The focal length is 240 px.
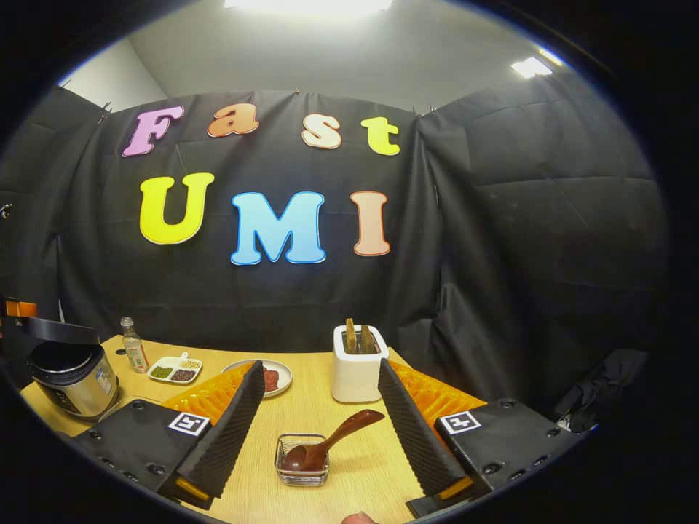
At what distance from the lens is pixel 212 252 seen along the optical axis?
0.804m

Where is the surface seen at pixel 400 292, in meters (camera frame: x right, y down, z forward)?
(0.236, 0.160, 1.069)

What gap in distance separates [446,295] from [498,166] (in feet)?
2.258

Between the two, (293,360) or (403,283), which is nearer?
(293,360)

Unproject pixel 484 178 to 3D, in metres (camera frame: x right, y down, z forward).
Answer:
(0.596, -0.405, 0.842)

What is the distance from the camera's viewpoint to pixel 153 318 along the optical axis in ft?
2.265

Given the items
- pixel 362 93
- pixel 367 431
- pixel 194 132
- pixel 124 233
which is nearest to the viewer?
pixel 367 431

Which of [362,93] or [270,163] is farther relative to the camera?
[362,93]

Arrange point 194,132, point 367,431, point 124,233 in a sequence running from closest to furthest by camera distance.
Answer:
point 367,431 → point 124,233 → point 194,132

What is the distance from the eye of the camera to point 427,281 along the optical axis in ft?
3.485

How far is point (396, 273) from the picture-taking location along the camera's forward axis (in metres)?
1.077

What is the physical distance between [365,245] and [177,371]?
0.908 metres

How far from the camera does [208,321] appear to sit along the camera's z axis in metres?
0.798

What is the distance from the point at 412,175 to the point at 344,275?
2.250ft

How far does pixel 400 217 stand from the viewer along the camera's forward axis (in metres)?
1.107

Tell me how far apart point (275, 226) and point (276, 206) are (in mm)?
101

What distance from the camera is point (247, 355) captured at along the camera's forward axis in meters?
0.702

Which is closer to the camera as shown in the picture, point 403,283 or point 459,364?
point 459,364

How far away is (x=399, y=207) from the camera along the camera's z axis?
1108 mm

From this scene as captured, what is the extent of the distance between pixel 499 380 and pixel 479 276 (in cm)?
48.7

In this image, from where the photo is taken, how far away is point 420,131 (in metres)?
1.213

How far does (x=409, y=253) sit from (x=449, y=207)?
321mm

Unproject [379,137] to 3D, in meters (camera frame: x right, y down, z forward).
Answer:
(0.184, -0.768, 1.116)
